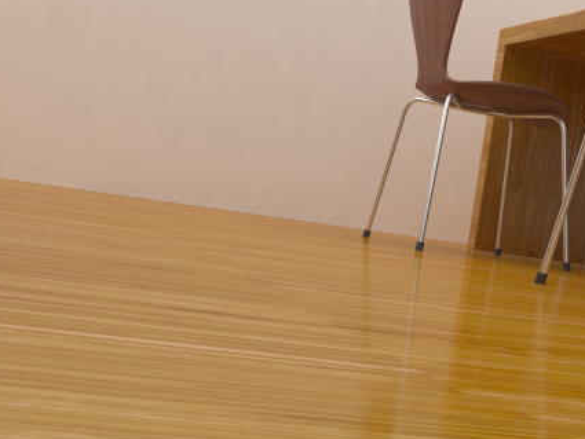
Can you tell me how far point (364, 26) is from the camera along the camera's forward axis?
12.4 ft

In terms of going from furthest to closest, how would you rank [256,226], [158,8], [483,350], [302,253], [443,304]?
[158,8]
[256,226]
[302,253]
[443,304]
[483,350]

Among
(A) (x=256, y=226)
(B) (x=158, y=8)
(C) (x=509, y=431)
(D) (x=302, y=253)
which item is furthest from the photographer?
(B) (x=158, y=8)

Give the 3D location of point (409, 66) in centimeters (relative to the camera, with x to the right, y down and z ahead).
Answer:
(37, -48, 382)

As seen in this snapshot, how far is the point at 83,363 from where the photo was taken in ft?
1.87

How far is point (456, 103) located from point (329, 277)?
1.50 metres

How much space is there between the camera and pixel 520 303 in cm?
143

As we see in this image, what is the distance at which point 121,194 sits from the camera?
3.64 meters

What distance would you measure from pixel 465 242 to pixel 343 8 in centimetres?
84

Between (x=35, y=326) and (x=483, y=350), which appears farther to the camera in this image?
(x=483, y=350)

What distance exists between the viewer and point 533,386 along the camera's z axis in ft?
2.36

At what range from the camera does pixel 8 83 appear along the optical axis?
3.54 metres

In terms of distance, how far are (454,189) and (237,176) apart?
0.70m

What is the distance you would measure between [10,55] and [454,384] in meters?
3.05

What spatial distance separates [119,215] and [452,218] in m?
1.84

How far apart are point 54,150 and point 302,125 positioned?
29.4 inches

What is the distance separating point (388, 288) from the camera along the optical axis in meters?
1.36

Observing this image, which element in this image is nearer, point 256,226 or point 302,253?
point 302,253

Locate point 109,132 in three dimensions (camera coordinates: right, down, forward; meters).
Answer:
(-0.54, -0.26, 3.62)

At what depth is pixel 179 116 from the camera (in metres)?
3.66

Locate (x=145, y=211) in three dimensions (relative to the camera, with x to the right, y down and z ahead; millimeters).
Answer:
(-314, -18, 2622)

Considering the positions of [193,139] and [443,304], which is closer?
[443,304]

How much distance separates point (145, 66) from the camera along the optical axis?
3.63 m
